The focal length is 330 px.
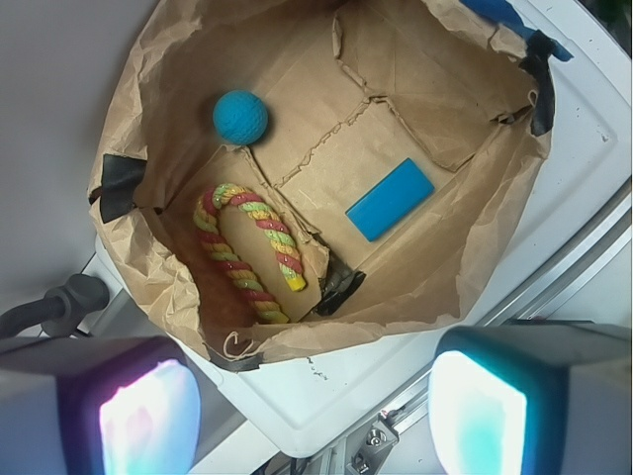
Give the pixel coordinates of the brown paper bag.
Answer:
(465, 228)

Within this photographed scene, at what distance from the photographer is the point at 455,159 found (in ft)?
0.785

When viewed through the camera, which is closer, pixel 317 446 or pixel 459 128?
pixel 459 128

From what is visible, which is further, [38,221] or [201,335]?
[38,221]

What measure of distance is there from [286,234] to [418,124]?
130 mm

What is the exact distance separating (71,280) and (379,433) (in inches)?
12.93

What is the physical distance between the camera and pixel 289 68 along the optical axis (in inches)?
10.40

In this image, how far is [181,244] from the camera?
27.6 centimetres

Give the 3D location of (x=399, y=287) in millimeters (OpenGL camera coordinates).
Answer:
(68, -32, -227)

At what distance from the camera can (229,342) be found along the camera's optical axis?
0.519ft

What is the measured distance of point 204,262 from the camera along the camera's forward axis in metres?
0.278

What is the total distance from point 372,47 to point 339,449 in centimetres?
34.3

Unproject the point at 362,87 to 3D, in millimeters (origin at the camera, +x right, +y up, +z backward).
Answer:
(47, 119, -247)

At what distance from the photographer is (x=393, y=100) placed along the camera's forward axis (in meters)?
0.245

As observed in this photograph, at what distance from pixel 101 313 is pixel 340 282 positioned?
0.264 meters

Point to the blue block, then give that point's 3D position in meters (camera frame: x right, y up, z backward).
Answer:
(391, 199), at (0.067, 0.032, -0.243)

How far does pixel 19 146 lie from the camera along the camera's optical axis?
0.208m

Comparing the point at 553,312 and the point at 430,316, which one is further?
the point at 553,312

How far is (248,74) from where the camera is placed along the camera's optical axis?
266 mm
